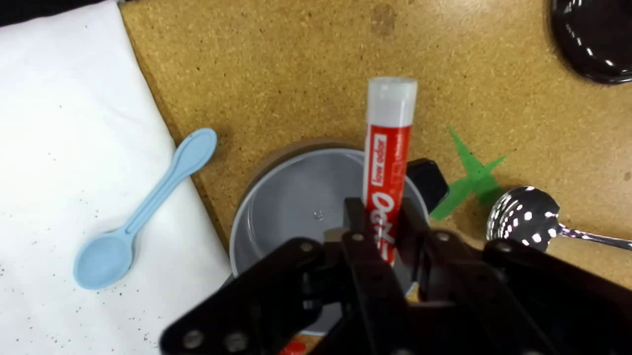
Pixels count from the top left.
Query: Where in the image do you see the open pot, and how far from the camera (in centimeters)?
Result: (296,197), 26.7 centimetres
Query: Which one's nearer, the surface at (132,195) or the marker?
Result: The marker
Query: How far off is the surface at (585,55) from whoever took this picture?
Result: 26.4 centimetres
